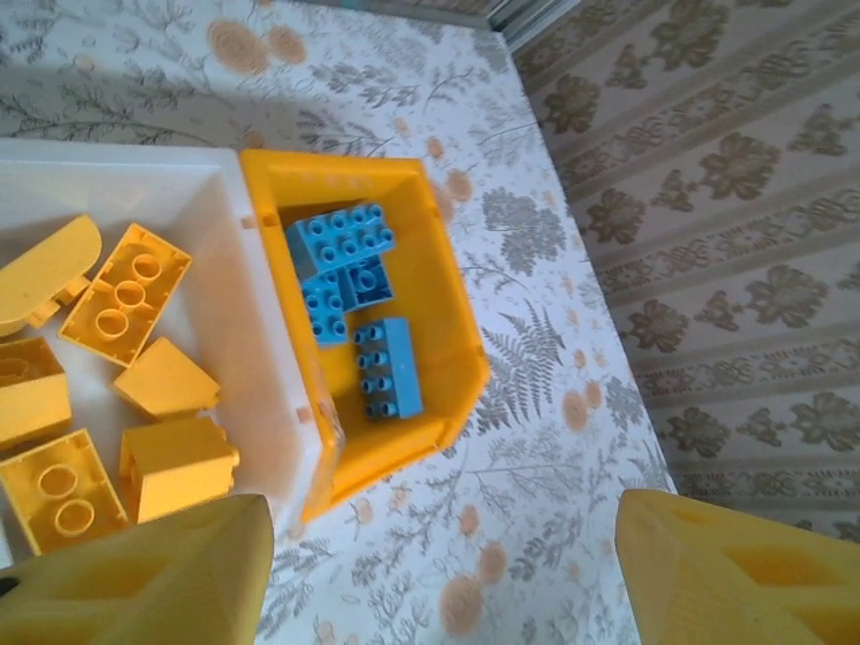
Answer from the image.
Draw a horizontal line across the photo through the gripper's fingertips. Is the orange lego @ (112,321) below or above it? The orange lego @ (112,321) appears above the gripper's fingertips in the photo.
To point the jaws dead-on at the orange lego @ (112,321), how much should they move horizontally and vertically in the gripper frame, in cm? Move the gripper 15.0 centimetres to the left and 3.1 centimetres down.
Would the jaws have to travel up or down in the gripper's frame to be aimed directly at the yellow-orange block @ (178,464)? It's down.
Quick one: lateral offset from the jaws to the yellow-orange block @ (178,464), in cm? Something like 11.1 centimetres to the left.
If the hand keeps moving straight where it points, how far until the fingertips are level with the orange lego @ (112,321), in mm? Approximately 145 millimetres.
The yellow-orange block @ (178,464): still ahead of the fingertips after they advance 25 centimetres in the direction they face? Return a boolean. false
